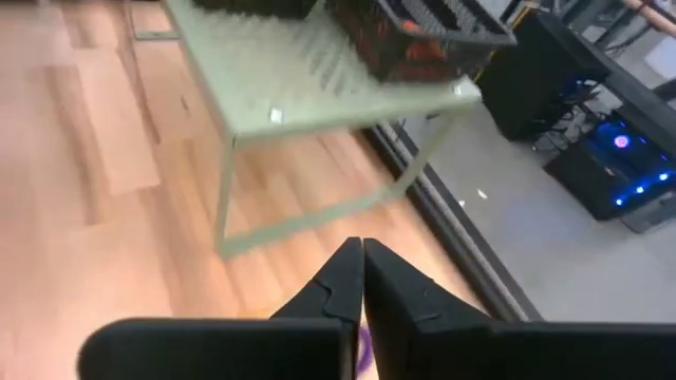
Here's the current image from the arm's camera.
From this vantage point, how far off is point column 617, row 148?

1870 millimeters.

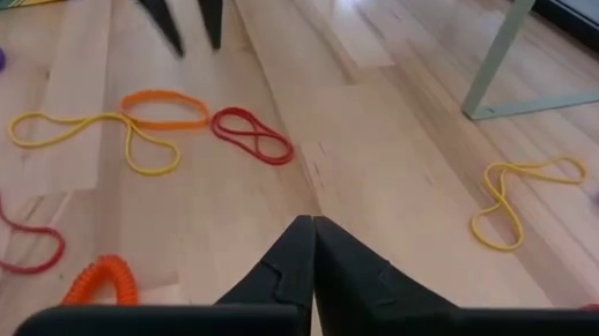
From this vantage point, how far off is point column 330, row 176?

268 millimeters.

